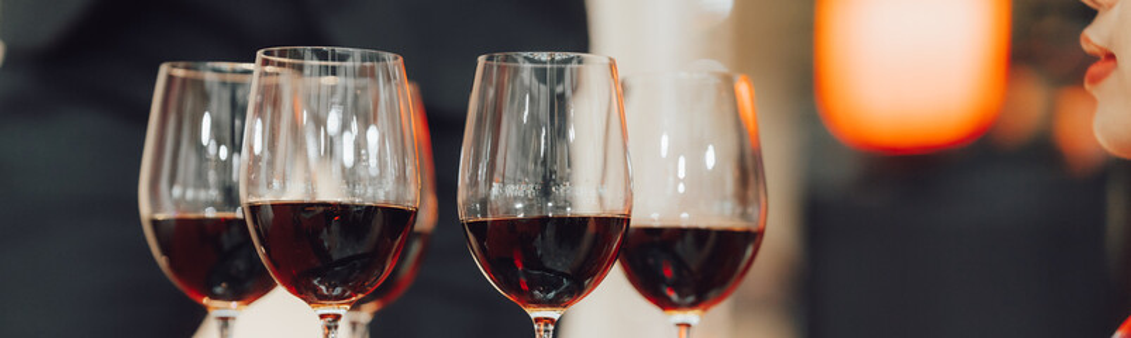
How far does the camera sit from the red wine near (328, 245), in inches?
28.2 in
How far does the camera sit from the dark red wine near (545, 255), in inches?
28.2 in
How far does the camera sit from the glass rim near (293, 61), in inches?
28.2 in
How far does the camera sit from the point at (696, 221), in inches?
33.2 in
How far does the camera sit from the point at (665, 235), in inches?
33.1 in
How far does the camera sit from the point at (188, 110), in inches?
33.6 in
